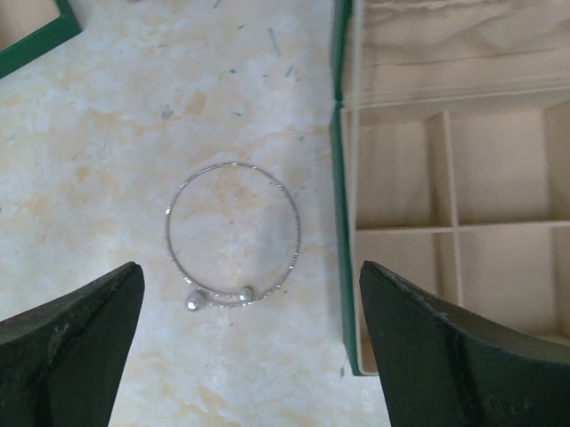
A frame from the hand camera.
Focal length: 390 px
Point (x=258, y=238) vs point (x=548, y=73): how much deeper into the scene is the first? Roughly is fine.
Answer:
0.07 m
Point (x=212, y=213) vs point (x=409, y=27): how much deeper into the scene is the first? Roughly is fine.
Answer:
0.10 m
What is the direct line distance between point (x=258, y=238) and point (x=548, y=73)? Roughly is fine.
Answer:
0.21 m
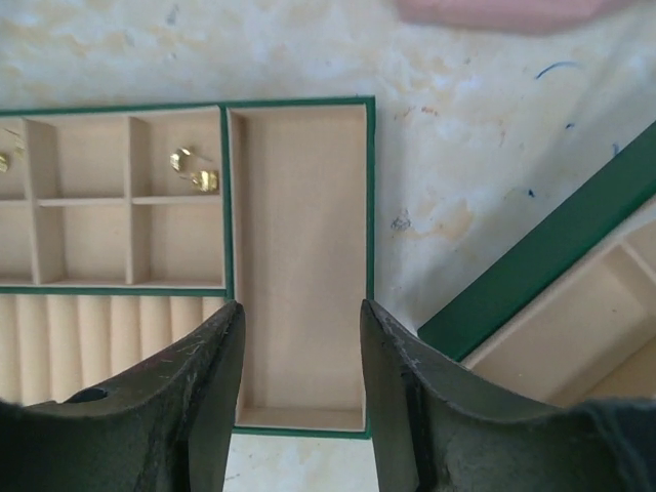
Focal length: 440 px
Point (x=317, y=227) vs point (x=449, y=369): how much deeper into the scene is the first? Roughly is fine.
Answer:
0.13 m
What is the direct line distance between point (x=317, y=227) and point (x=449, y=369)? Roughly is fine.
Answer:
0.14 m
